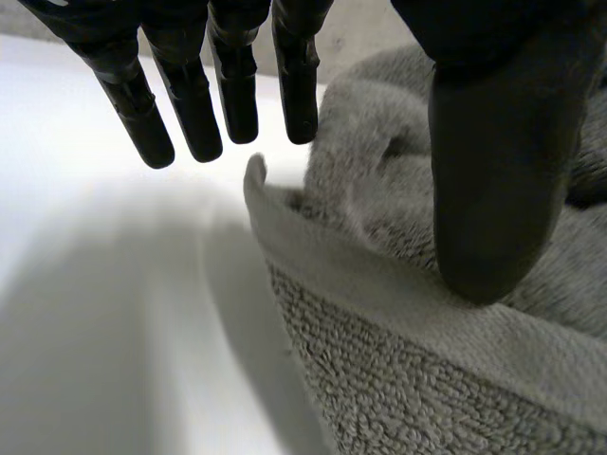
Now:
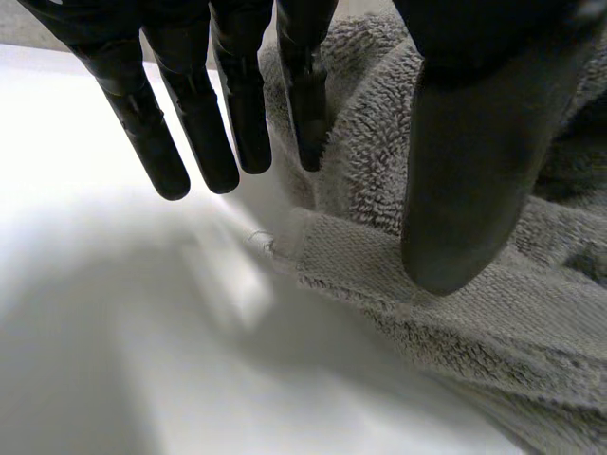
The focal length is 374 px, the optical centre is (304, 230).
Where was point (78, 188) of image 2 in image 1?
[205, 206]
